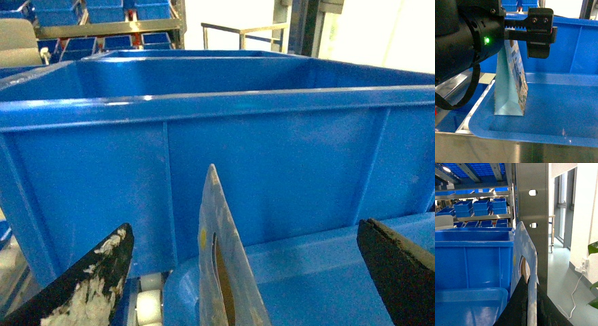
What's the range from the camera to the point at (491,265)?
Around 405 millimetres.

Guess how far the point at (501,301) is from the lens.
Around 358 millimetres.

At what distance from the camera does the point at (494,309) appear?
Around 361 millimetres.

